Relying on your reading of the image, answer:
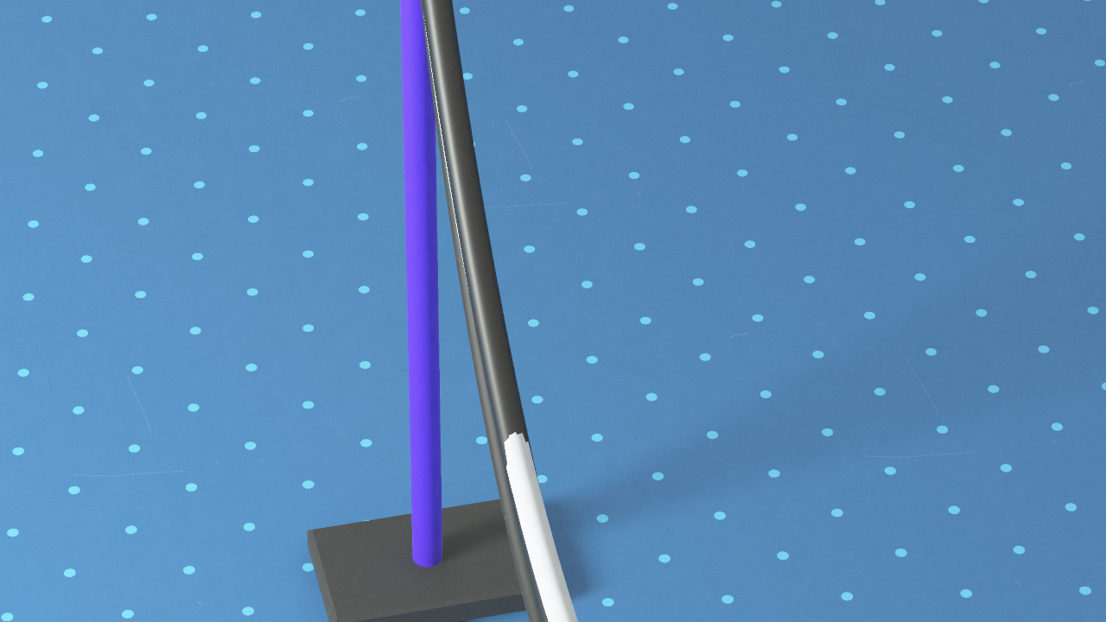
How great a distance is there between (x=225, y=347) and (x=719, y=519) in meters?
0.261

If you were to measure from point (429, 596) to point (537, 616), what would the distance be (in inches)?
10.75

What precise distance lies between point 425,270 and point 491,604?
0.187 meters

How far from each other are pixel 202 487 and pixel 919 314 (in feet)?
1.187

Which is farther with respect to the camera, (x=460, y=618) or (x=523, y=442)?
(x=460, y=618)

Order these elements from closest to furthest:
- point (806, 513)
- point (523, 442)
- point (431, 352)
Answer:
point (523, 442), point (431, 352), point (806, 513)

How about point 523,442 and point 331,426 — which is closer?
point 523,442

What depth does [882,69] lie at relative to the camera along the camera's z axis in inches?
95.47

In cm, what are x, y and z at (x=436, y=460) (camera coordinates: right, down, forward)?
(-5.2, 6.6, 209.2)

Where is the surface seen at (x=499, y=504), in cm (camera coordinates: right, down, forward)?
(-2.4, 8.9, 216.4)

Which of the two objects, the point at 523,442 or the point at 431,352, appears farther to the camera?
the point at 431,352

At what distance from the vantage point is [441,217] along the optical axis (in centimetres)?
233.7

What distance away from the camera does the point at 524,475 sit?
184.4cm

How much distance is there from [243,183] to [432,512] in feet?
1.002

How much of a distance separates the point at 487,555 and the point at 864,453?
19.5 centimetres

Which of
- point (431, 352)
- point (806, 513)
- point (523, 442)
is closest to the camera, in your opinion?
point (523, 442)

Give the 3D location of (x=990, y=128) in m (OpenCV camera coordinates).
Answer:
(0.222, -0.093, 2.390)

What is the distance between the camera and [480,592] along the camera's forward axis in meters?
2.122

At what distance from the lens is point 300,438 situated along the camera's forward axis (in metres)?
2.218

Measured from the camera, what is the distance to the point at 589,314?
89.92 inches

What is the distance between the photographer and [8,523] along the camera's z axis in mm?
2174

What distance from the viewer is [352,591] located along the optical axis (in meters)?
2.122

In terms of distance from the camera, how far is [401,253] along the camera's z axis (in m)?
2.316
